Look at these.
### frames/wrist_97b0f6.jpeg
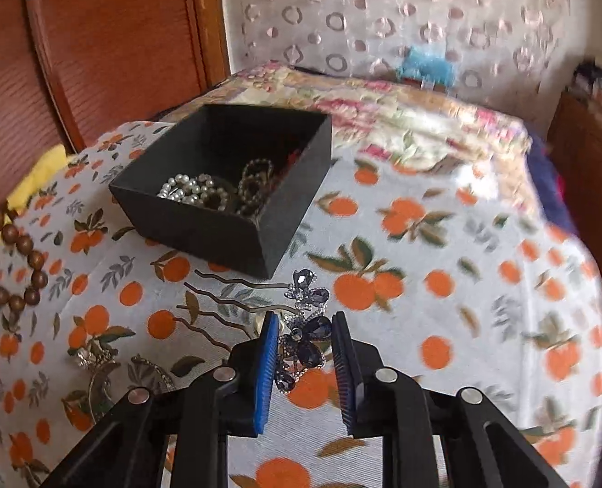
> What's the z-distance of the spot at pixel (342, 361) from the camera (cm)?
8.7 centimeters
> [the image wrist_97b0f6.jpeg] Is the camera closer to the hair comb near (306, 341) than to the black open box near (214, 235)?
yes
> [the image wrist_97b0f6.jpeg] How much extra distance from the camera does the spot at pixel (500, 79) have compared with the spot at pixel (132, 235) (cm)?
103.9 centimeters
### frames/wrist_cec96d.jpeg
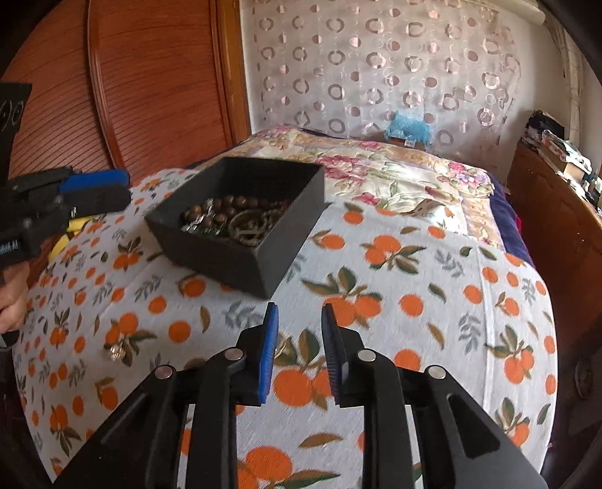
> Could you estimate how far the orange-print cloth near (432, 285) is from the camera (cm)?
17.4 centimeters
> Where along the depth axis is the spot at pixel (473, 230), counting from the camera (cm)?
64.2 centimeters
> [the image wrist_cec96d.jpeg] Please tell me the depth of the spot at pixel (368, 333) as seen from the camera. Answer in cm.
15.2 centimeters
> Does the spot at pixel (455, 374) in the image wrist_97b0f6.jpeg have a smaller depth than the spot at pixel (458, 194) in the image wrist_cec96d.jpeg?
yes
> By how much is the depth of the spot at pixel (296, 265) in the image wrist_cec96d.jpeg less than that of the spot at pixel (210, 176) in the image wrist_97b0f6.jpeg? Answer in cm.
3.3 centimeters
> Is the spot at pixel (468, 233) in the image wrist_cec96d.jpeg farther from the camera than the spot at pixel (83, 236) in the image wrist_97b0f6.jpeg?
yes
